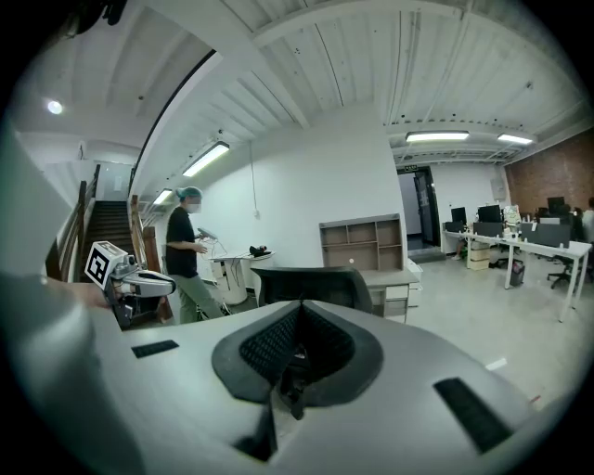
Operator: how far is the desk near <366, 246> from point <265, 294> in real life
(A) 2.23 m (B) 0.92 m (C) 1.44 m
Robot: C
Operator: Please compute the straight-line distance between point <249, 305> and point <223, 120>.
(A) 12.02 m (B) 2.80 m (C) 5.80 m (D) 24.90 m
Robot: B
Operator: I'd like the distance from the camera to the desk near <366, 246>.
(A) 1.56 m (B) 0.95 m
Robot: A
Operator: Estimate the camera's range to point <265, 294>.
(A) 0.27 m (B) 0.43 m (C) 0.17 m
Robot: B
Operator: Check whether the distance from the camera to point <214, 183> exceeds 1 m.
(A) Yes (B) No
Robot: A
